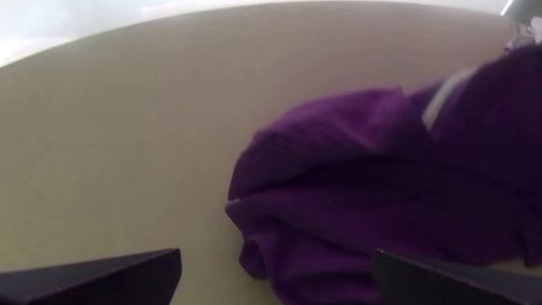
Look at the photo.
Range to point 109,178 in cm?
32
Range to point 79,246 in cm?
27
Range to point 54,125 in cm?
34
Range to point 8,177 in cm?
30
